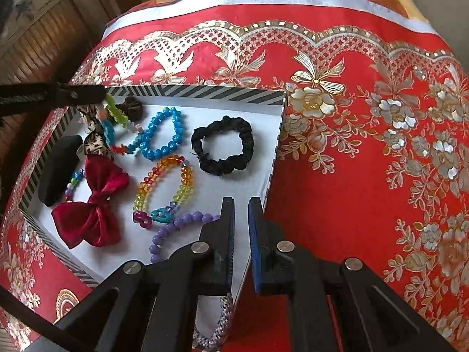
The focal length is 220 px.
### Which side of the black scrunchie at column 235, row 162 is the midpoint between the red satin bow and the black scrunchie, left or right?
Left.

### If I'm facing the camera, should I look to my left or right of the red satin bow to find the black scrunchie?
Left.

